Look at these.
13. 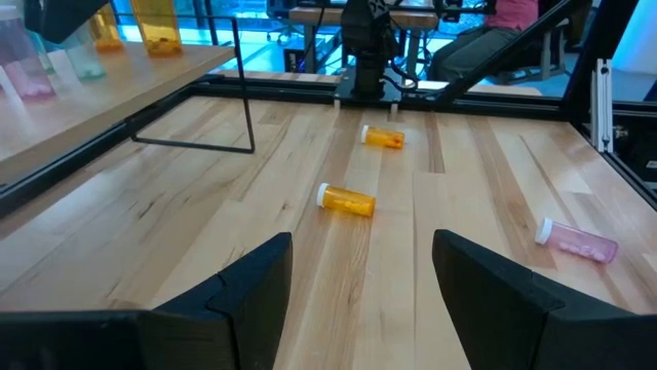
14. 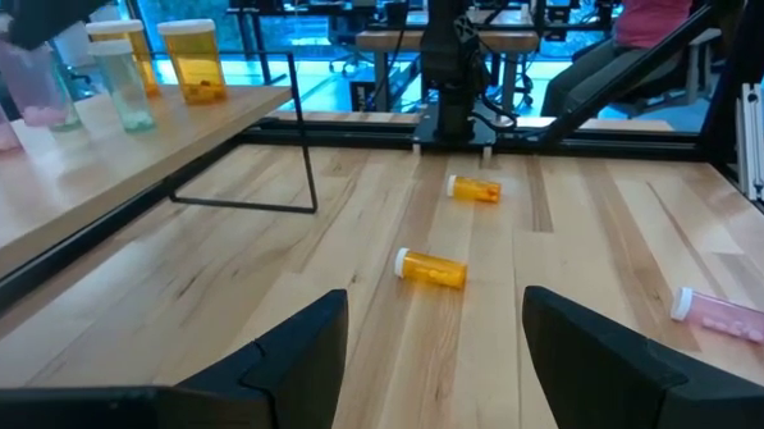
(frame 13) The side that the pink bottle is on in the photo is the right.
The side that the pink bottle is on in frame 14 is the right.
